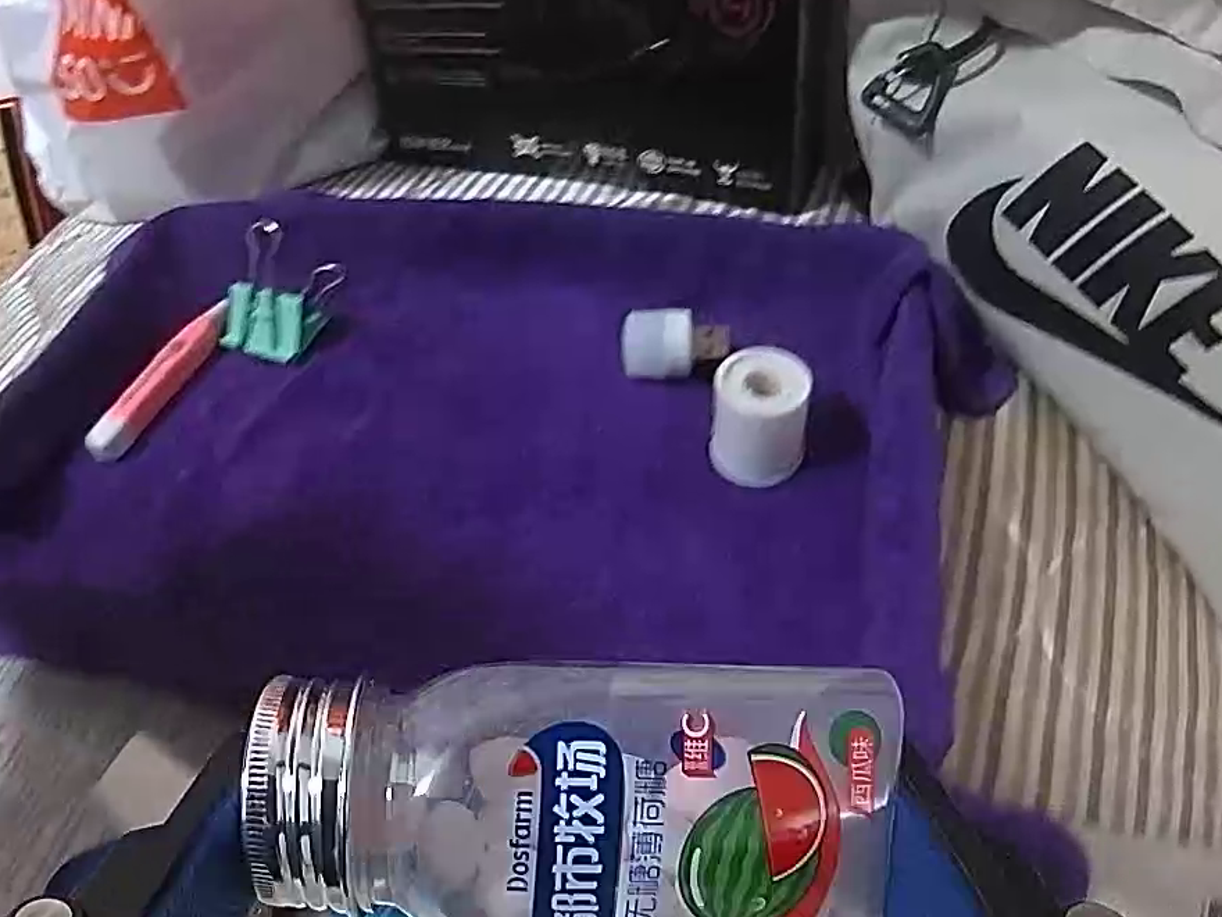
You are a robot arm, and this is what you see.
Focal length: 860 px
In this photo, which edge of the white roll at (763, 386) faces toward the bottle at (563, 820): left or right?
Left
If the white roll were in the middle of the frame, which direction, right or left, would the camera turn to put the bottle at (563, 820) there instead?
Left
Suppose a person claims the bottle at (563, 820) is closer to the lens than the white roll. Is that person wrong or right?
Right
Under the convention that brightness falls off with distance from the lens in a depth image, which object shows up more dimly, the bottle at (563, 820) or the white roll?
The white roll
